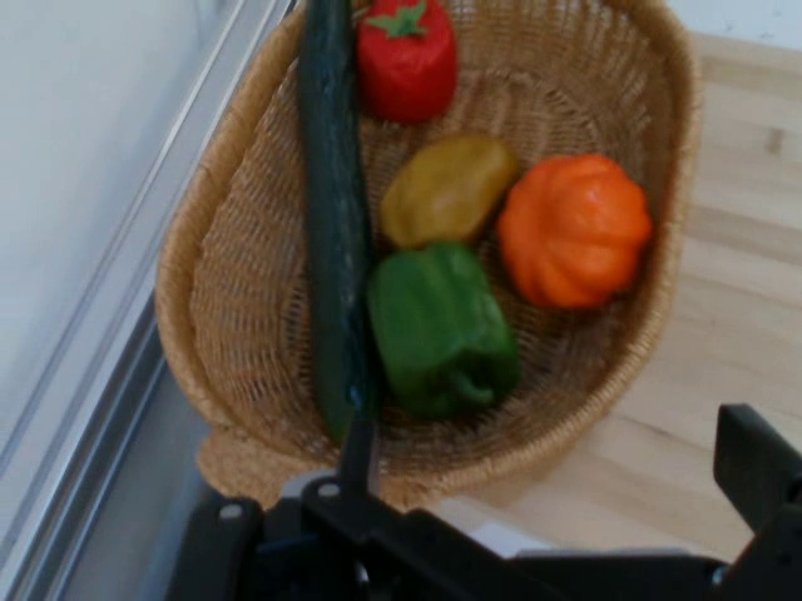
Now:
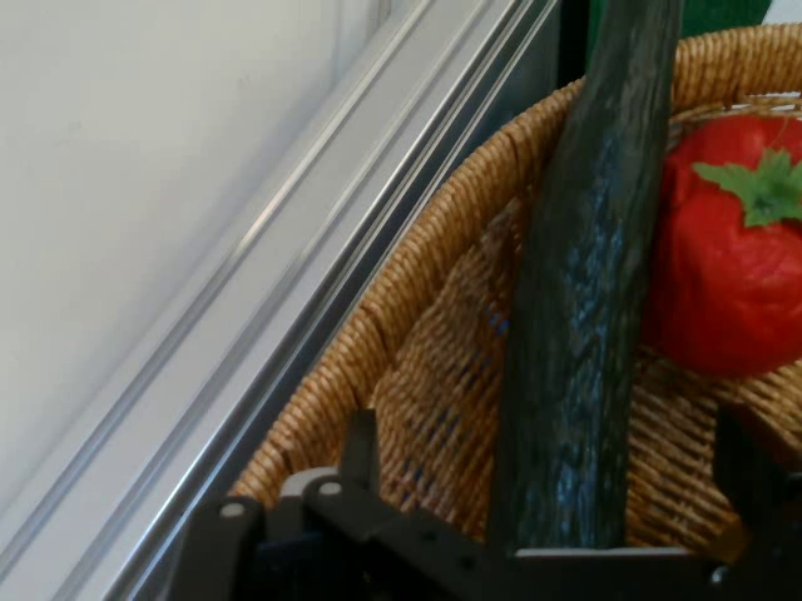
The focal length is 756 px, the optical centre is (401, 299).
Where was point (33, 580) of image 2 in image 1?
[92, 331]
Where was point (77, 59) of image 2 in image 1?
[50, 46]
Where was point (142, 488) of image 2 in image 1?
[142, 276]
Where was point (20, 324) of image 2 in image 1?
[49, 205]
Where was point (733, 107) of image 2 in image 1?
out of view
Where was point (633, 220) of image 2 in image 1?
[339, 46]
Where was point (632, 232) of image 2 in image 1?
[339, 51]
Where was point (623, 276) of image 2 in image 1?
[339, 70]
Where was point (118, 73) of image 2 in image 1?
[73, 52]
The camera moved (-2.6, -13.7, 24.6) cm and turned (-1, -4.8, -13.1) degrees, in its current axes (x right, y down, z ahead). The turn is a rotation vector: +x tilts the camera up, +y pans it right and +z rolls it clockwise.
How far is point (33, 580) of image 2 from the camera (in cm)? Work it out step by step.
Same point in image 1: (92, 331)
Lens distortion: small
Without the rotation = (92, 331) rotated by (1, 4.8, 13.1) degrees = (165, 255)
Parallax in y = 255 - 580 = -325 px
Pixels from centre = 255 - 299 = -44 px
Depth = (focal length × move down - pixels from centre × move ahead) / parallax = (756 × (-13.7) - (-44) × 24.6) / (-325) = (-10357.2 - (-1082.4)) / (-325) = -9274.8 / (-325) = 28.5 cm
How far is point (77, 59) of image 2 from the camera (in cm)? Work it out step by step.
Same point in image 1: (50, 46)
Lens distortion: small
Without the rotation = (50, 46) rotated by (1, 4.8, 13.1) degrees = (187, -25)
Parallax in x = 187 - 77 = 110 px
Pixels from centre = 187 - 401 = -214 px
Depth = (focal length × move right - pixels from centre × move ahead) / parallax = (756 × (-2.6) - (-214) × 24.6) / 110 = (-1965.6 - (-5264.4)) / 110 = 3298.8 / 110 = 30.0 cm
